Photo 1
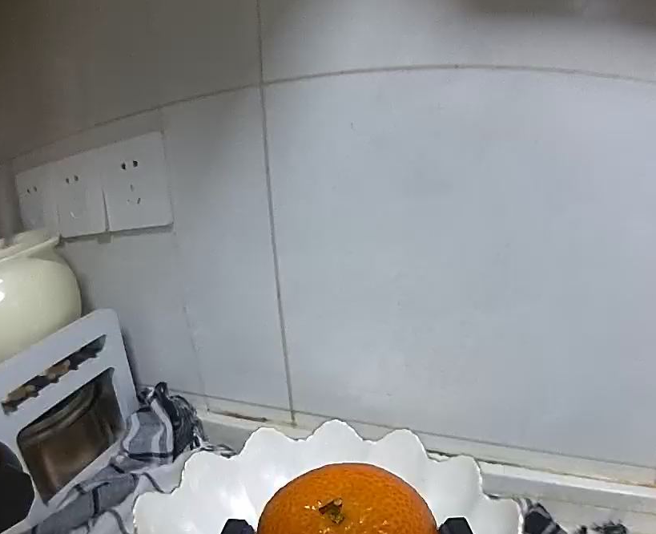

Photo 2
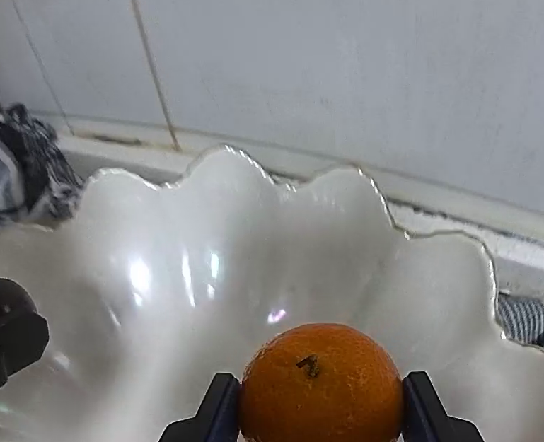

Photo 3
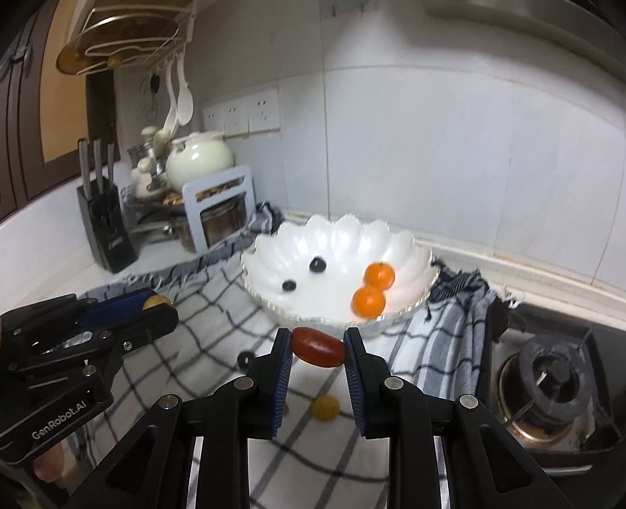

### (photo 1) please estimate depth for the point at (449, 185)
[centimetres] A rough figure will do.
35 centimetres

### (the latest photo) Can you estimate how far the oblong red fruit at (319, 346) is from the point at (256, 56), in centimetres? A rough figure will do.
59 centimetres

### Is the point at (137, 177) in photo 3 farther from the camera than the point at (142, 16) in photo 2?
yes

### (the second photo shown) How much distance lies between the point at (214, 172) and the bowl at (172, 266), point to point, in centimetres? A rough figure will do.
5 centimetres

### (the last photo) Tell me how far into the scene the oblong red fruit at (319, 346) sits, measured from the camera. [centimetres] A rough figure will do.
11 centimetres

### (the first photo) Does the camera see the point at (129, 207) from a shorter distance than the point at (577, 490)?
no

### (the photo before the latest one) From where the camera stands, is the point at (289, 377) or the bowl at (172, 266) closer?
the point at (289, 377)

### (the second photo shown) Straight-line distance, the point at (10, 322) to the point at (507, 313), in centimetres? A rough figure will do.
21 centimetres

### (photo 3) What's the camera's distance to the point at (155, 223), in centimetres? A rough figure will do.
56 centimetres

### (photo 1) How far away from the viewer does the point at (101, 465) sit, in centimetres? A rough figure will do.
44 centimetres

